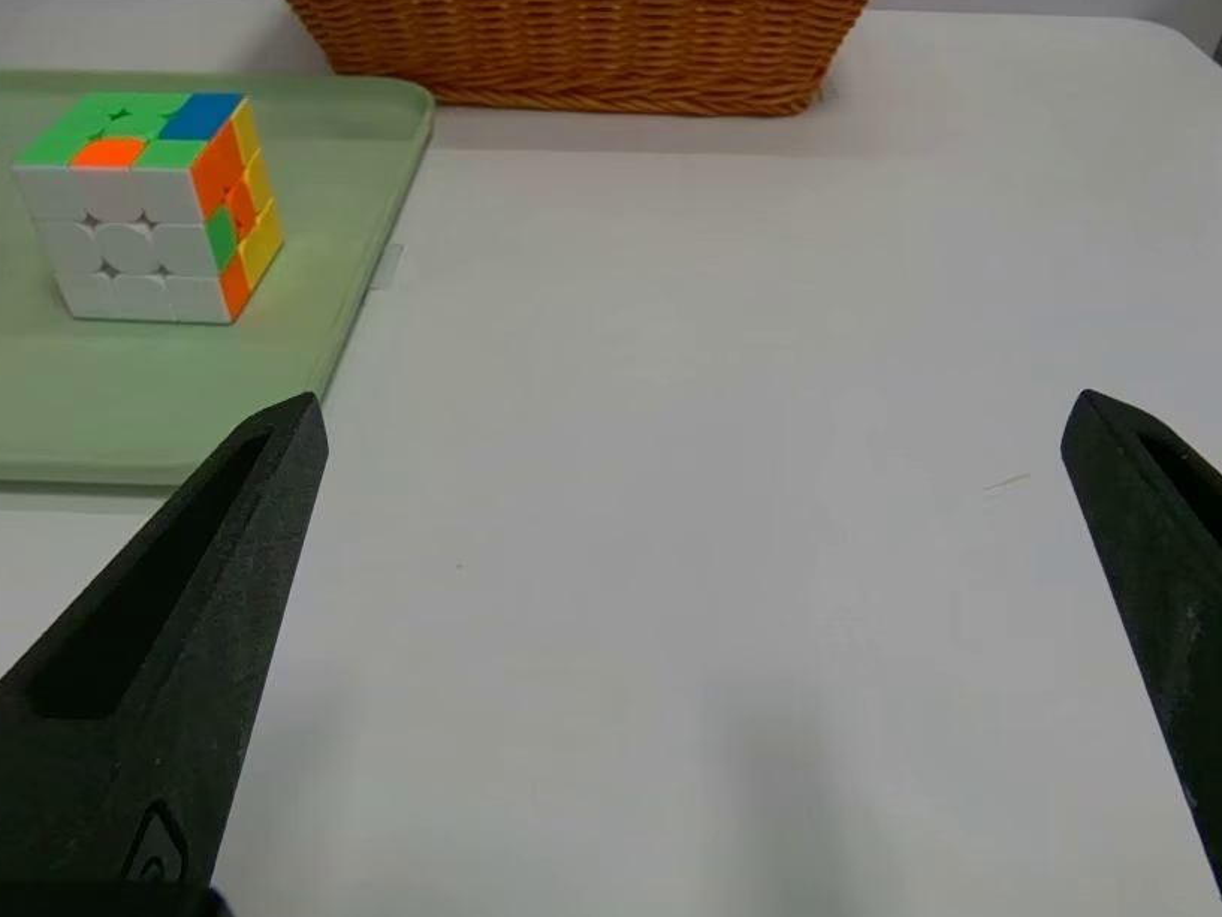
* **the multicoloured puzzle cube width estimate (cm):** 7.7
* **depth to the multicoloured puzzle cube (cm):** 28.2
